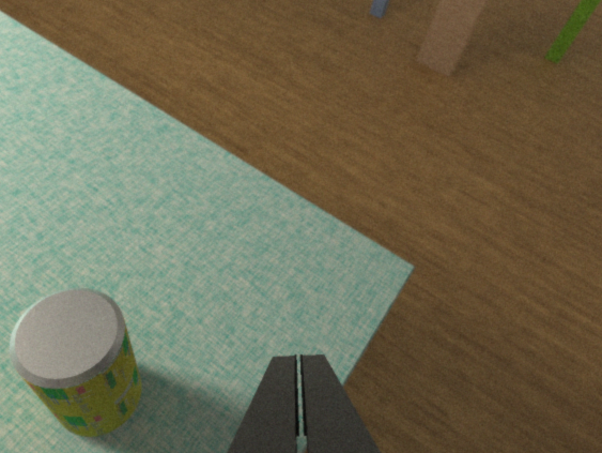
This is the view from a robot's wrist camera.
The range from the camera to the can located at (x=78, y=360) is 0.280 metres.
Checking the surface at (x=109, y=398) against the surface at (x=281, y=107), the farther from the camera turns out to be the surface at (x=281, y=107).
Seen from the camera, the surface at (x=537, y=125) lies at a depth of 2.300 metres.
